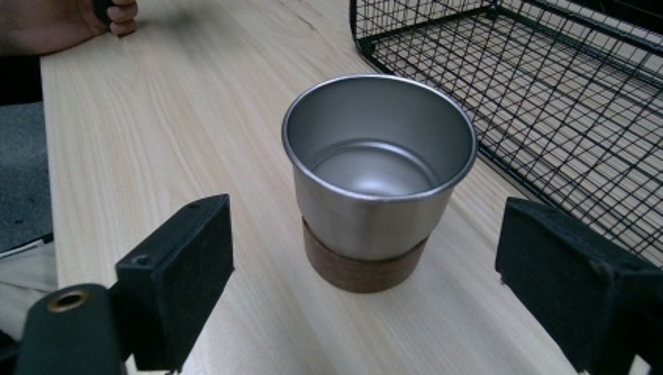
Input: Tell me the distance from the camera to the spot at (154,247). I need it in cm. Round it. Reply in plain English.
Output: From where the picture was taken, the spot at (154,247) is about 7 cm away.
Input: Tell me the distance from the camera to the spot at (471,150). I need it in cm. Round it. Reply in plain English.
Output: From where the picture was taken, the spot at (471,150) is about 13 cm away.
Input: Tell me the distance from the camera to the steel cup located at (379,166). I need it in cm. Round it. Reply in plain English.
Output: From where the picture was taken, the steel cup located at (379,166) is about 19 cm away.
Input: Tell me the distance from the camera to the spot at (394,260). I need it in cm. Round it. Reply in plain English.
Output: From where the picture was taken, the spot at (394,260) is about 16 cm away.
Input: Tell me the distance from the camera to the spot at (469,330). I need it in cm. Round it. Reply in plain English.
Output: From where the picture was taken, the spot at (469,330) is about 17 cm away.
